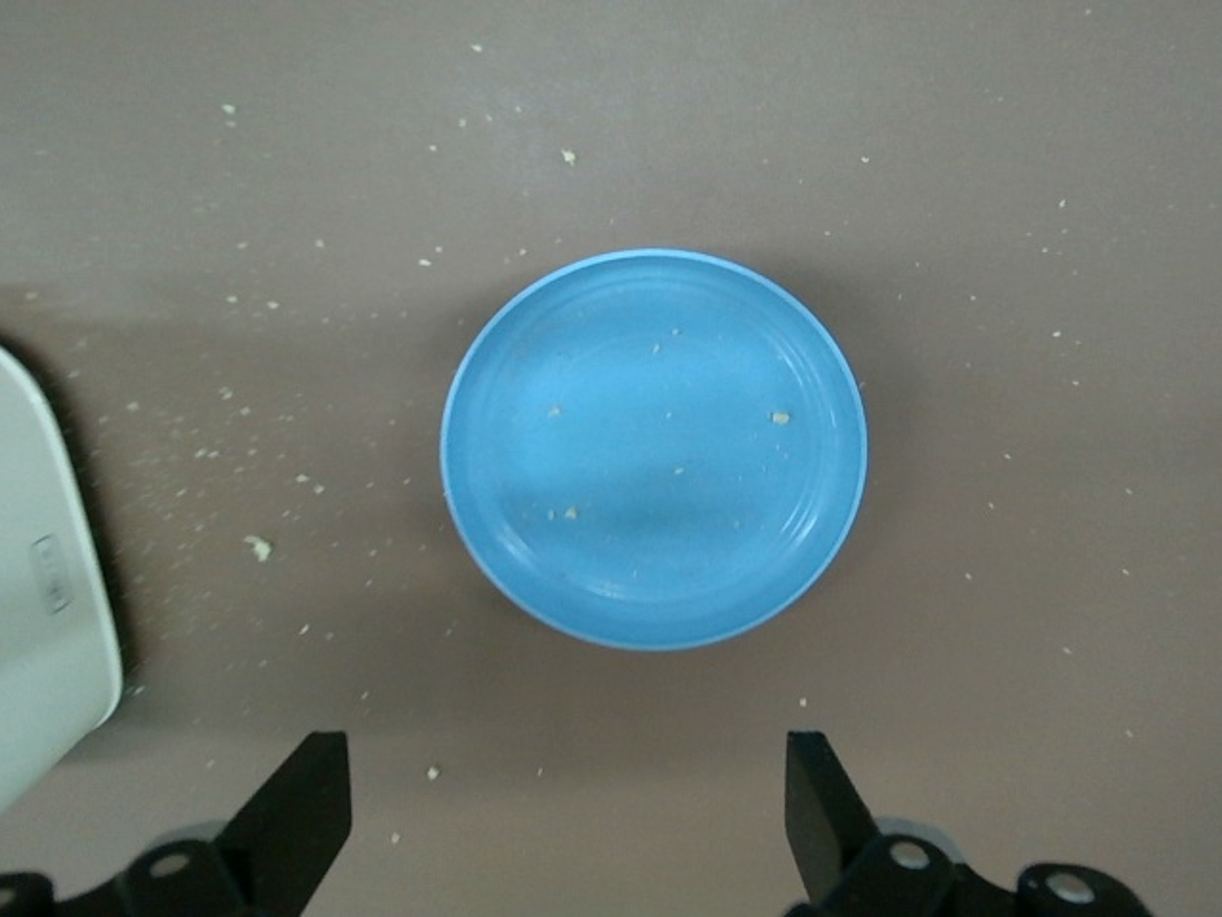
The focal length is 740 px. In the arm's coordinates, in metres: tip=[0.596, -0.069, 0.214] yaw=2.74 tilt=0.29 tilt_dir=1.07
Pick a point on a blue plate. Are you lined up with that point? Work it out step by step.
Blue plate: pixel (653, 449)
Spot straight below the gripper: (606, 434)
Offset right in the picture ≈ 0.023 m
Offset up in the picture ≈ -0.009 m
Picture right, in the arm's axes = (cos(yaw), sin(yaw)) = (cos(2.74), sin(2.74)) = (-0.920, 0.391)
Picture up, in the arm's axes = (-sin(yaw), cos(yaw)) = (-0.391, -0.920)
Move = offset right × picture right + offset up × picture up = 0.023 × (-0.920, 0.391) + (-0.009) × (-0.391, -0.920) = (-0.018, 0.017) m
Target = tip + move = (0.596, -0.069) + (-0.018, 0.017) = (0.578, -0.052) m
Length of the move = √((-0.018)² + 0.017²) = 0.025 m
Lined up (within 0.02 m)? 0.025 ≥ 0.02, so no
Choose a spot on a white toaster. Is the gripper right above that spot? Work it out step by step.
White toaster: pixel (39, 574)
Spot straight below the gripper: (606, 434)
Offset right in the picture ≈ -0.264 m
Offset up in the picture ≈ -0.049 m
Picture right, in the arm's axes = (cos(yaw), sin(yaw)) = (cos(2.74), sin(2.74)) = (-0.920, 0.391)
Picture up, in the arm's axes = (-sin(yaw), cos(yaw)) = (-0.391, -0.920)
Move = offset right × picture right + offset up × picture up = -0.264 × (-0.920, 0.391) + (-0.049) × (-0.391, -0.920) = (0.262, -0.058) m
Target = tip + move = (0.596, -0.069) + (0.262, -0.058) = (0.858, -0.127) m
Length of the move = √(0.262² + (-0.058)²) = 0.268 m
Lined up (within 0.02 m)? 0.268 ≥ 0.02, so no
